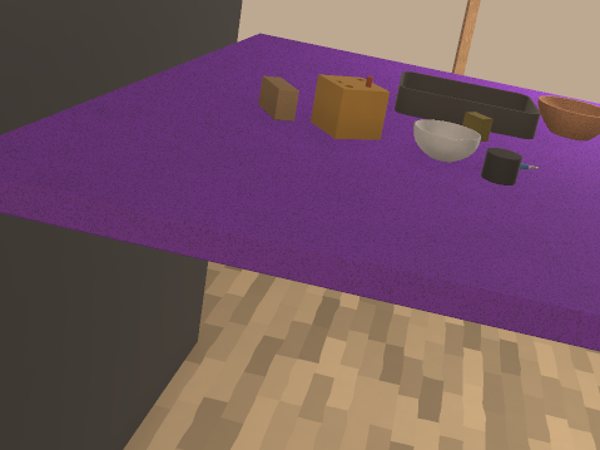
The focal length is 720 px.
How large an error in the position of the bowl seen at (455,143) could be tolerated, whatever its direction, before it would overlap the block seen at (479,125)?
8 centimetres
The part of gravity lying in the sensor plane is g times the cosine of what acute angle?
23°
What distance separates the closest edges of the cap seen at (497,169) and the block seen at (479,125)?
14 centimetres
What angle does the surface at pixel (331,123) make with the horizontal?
89°
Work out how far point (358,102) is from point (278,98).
10 centimetres
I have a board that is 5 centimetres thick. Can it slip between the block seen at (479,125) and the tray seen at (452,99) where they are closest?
No
